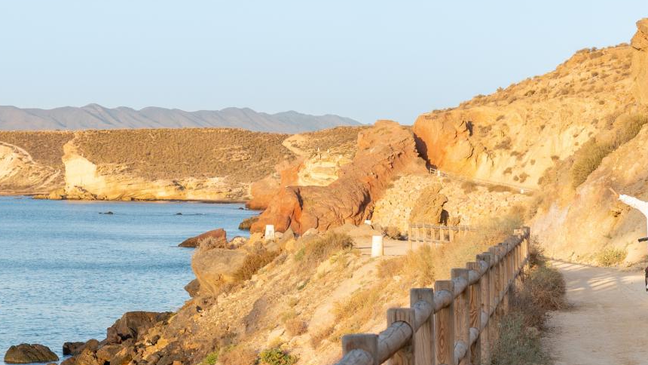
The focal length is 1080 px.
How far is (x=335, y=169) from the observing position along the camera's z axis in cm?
7699

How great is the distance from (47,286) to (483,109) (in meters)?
31.7

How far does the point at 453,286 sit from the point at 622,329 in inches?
334

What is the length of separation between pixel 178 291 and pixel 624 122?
71.2 feet

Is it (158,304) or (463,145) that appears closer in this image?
(158,304)

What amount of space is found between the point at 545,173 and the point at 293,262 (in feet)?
80.5

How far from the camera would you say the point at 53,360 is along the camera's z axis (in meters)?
32.5

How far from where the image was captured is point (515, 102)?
74658 millimetres

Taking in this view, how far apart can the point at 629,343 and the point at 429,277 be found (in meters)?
10.2

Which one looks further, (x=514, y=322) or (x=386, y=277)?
(x=386, y=277)

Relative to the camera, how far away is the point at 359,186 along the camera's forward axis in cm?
5935

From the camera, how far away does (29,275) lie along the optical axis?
58841 millimetres

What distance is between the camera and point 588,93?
70937 mm

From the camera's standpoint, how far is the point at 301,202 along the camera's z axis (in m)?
58.6

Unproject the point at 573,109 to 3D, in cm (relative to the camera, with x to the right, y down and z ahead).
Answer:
(1541, -450, 6594)

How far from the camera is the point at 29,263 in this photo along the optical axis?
216ft

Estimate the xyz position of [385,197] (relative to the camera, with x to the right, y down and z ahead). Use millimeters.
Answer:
(3344, 841, 58922)

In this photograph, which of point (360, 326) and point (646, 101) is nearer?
point (360, 326)

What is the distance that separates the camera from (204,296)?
39202 millimetres

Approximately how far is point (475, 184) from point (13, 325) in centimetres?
2892

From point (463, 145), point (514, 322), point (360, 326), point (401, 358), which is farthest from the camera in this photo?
point (463, 145)

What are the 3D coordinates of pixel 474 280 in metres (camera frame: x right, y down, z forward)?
(1.41, 0.92, 10.08)

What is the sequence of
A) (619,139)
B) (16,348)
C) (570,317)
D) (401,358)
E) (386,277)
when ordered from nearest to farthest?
(401,358)
(570,317)
(386,277)
(16,348)
(619,139)
